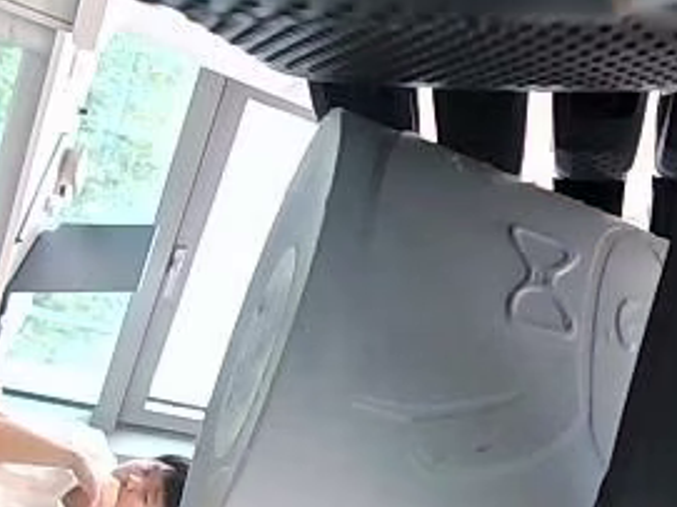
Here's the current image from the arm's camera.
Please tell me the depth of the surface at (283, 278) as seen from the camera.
~3.9 inches
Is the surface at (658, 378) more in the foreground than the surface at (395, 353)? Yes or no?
yes
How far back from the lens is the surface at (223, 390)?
~4.4 inches
